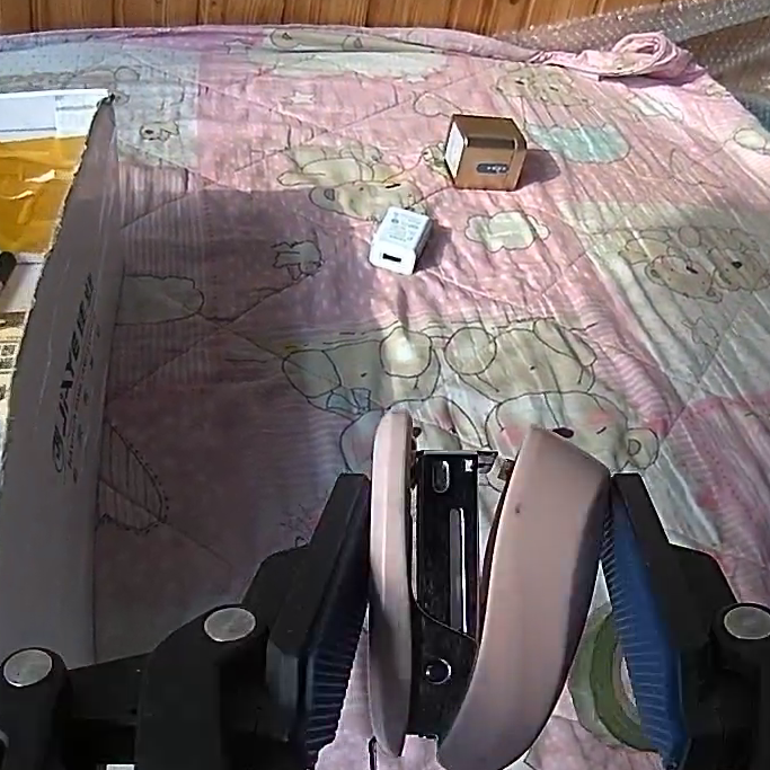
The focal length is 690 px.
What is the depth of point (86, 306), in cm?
27.8
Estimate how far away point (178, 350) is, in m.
0.364
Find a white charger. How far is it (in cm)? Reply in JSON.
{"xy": [404, 232], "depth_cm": 45.9}
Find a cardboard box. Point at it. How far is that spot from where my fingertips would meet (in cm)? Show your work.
Where the fingertips would meet: pixel (486, 492), depth: about 13.1 cm
Cardboard box: pixel (485, 150), depth: about 53.1 cm
Forward = object depth - fingertip depth = 53.1 - 13.1 = 40.0 cm
Right of the fingertips: about -0.1 cm
Down from the fingertips: about -16.1 cm
Total distance = sqrt(forward^2 + right^2 + down^2) = sqrt(40.0^2 + (-0.1)^2 + (-16.1)^2) = 43.1 cm
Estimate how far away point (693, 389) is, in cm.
43.9
